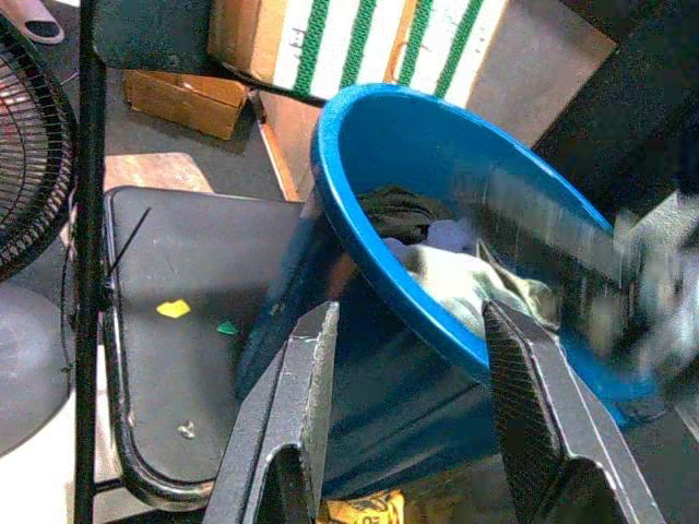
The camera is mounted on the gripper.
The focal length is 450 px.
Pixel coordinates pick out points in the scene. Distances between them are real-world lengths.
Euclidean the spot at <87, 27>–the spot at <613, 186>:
20.6 inches
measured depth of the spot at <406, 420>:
11.4 inches
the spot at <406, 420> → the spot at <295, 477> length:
9.3 inches
